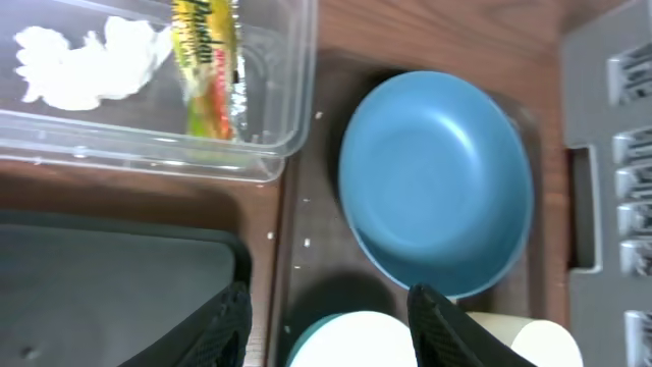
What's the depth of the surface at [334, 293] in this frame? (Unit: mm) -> 293
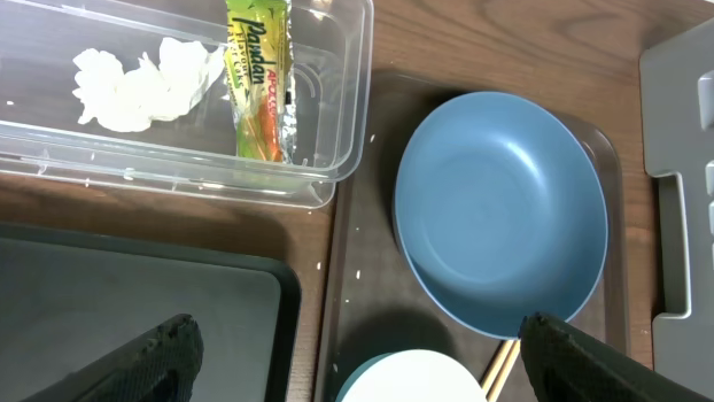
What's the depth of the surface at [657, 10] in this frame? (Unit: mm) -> 476
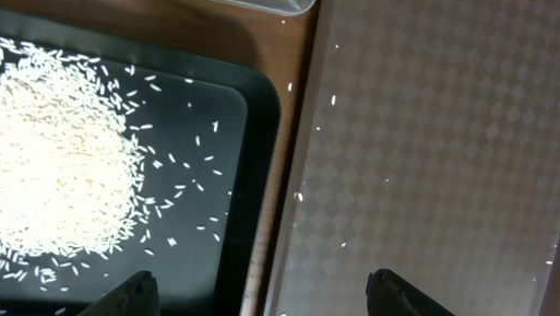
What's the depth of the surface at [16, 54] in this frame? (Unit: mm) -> 192
